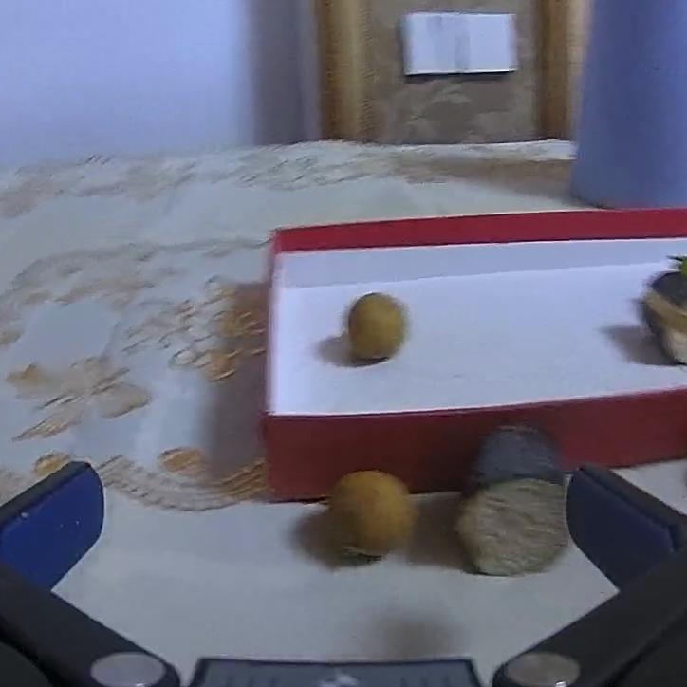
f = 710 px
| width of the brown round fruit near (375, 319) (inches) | 1.0 |
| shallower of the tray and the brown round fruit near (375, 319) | brown round fruit |
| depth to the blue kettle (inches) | 18.5 |
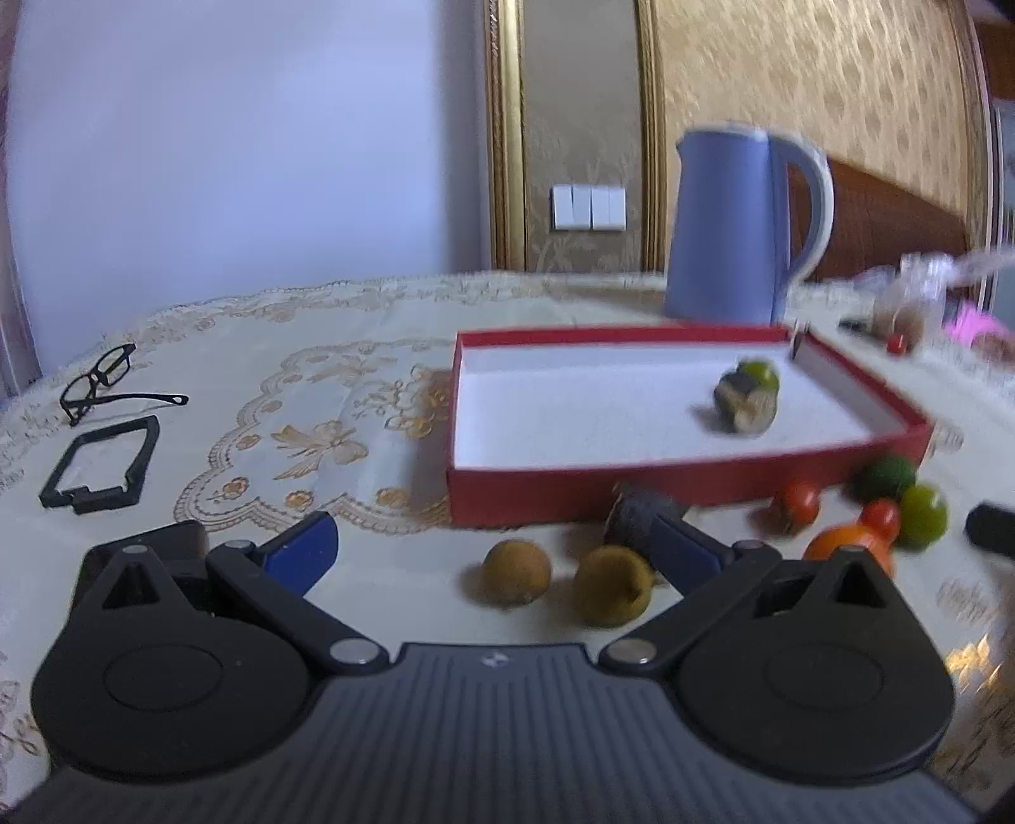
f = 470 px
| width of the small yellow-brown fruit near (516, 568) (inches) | 1.0 |
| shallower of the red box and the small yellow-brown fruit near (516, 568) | small yellow-brown fruit |
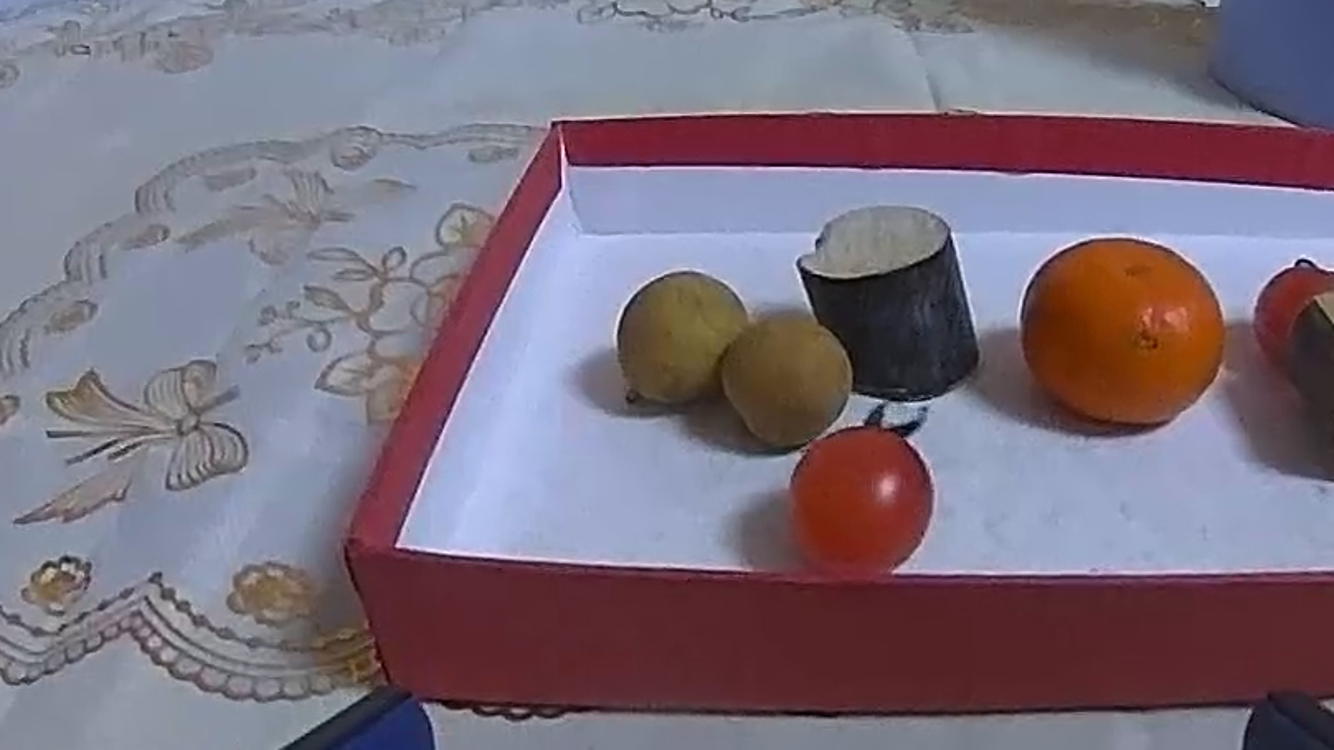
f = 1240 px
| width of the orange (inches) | 1.8 |
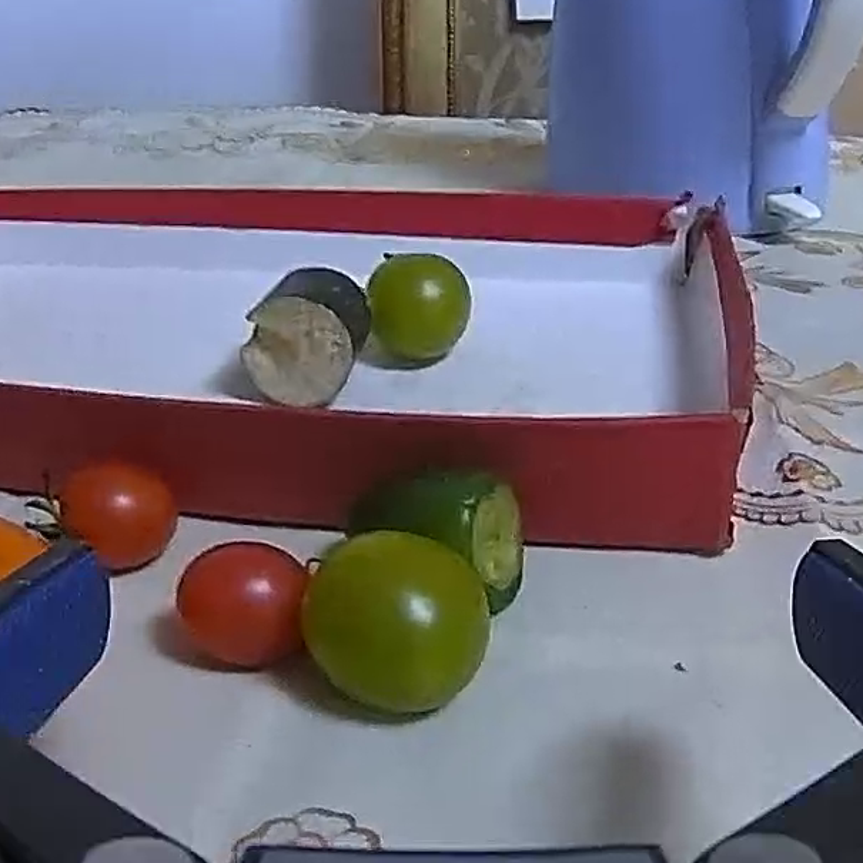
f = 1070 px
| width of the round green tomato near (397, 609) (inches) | 1.3 |
